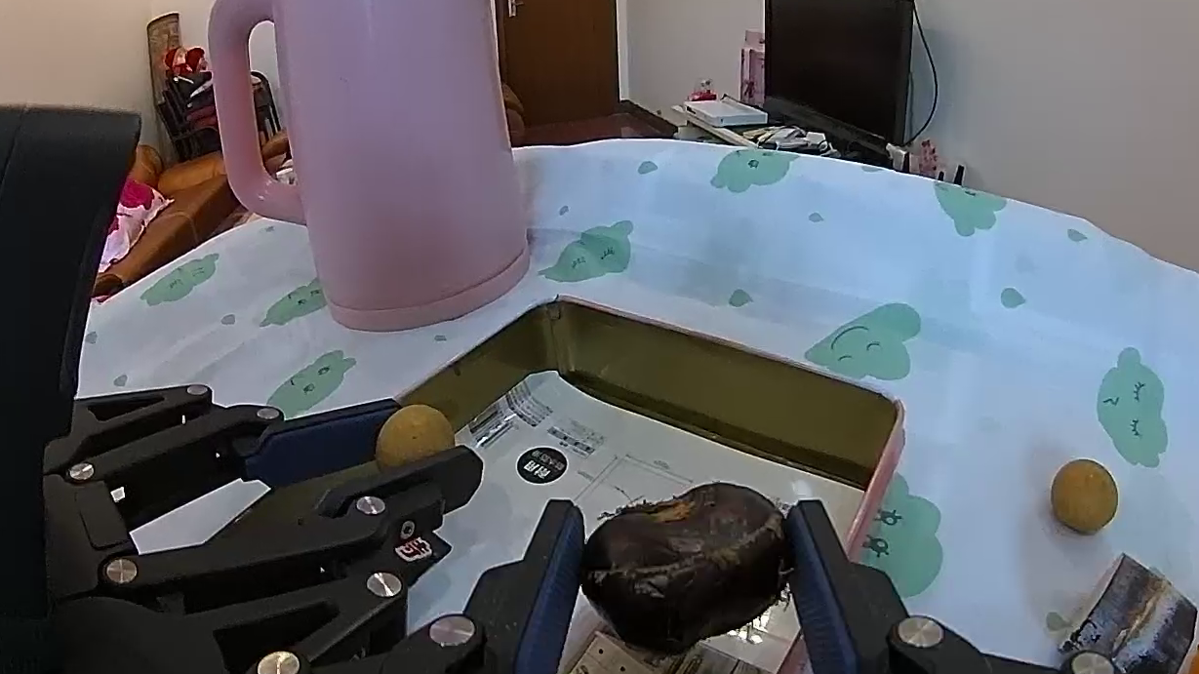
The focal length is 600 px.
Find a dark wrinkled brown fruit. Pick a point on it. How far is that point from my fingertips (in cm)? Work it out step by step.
Where the fingertips would meet: at (686, 527), depth ≈ 12.9 cm
Dark wrinkled brown fruit: at (686, 568), depth ≈ 9.9 cm
Forward = object depth − fingertip depth = 9.9 − 12.9 = -3.0 cm
Right of the fingertips ≈ 0.0 cm
Down from the fingertips ≈ -0.1 cm
Total distance = √(forward² + right² + down²) = √((-3.0)² + 0.0² + (-0.1)²) = 3.0 cm
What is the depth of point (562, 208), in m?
0.389
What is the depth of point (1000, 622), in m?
0.160
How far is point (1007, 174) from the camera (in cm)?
133.1
